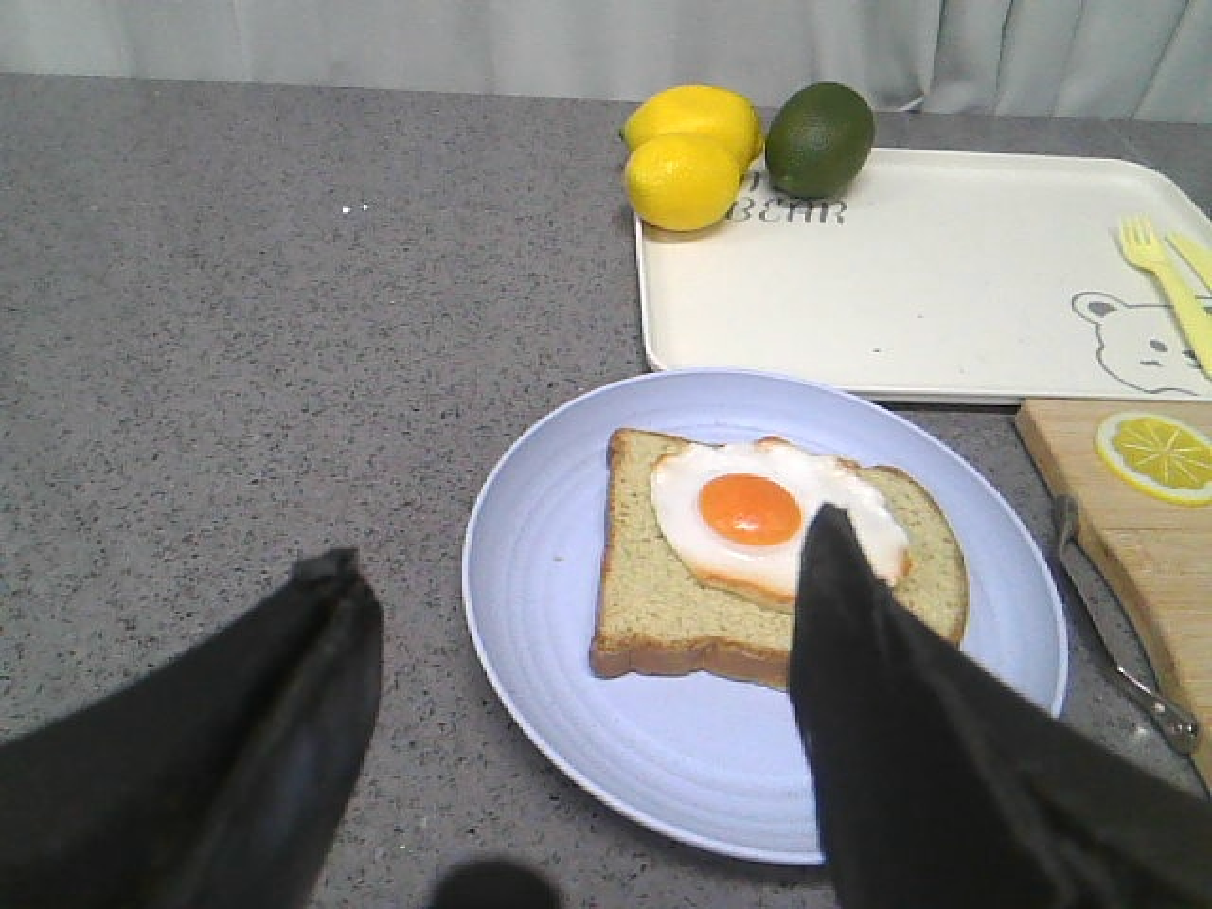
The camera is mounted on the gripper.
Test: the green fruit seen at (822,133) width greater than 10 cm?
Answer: nope
